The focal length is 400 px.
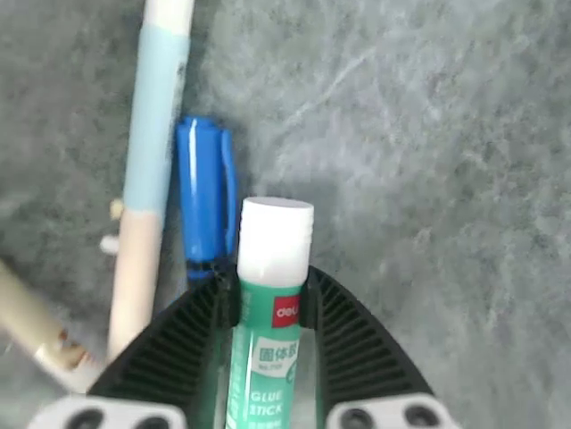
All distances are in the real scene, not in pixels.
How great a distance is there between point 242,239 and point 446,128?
2.76 inches

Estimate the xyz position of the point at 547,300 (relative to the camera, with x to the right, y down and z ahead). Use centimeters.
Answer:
(8.8, 2.9, 13.9)

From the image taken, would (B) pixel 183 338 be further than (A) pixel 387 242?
No

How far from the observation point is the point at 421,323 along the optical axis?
0.140 m

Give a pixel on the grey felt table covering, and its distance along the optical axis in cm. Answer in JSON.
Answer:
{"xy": [429, 134], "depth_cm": 12.1}

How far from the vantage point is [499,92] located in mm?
119

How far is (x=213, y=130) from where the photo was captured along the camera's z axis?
11.1 centimetres

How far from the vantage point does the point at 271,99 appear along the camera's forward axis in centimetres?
11.7

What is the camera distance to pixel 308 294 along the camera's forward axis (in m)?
0.116

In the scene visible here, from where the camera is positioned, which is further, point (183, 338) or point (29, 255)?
point (29, 255)

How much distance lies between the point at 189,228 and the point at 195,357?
39 millimetres

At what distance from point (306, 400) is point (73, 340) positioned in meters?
0.083

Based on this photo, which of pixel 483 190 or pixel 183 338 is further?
pixel 483 190

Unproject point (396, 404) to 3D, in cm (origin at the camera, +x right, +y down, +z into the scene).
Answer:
(1.9, 3.5, 7.5)

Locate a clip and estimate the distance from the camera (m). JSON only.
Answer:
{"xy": [203, 209], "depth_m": 0.117}

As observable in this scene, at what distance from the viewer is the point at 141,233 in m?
0.116

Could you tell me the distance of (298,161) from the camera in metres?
0.122

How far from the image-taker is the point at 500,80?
0.386ft

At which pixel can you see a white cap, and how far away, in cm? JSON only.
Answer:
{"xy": [271, 268], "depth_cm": 11.4}

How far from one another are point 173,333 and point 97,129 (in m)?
0.064
